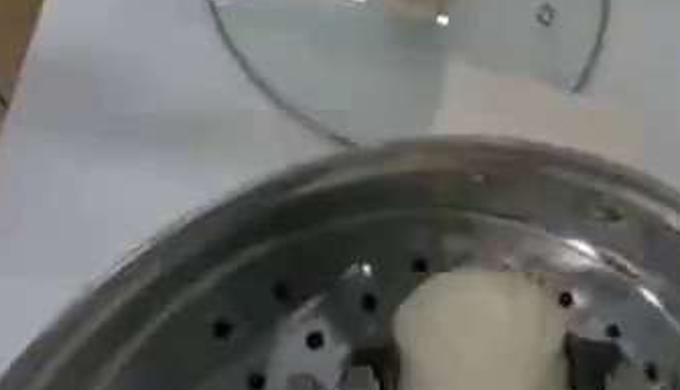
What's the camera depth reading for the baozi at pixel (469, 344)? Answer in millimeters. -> 180 millimetres
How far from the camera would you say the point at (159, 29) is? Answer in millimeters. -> 444 millimetres
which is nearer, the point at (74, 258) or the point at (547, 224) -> the point at (547, 224)
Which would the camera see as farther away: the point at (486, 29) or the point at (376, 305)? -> the point at (486, 29)
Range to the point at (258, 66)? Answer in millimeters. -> 438 millimetres
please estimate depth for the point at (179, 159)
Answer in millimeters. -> 423 millimetres
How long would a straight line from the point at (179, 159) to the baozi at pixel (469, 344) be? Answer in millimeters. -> 283 millimetres
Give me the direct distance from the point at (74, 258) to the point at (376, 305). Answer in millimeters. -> 219 millimetres
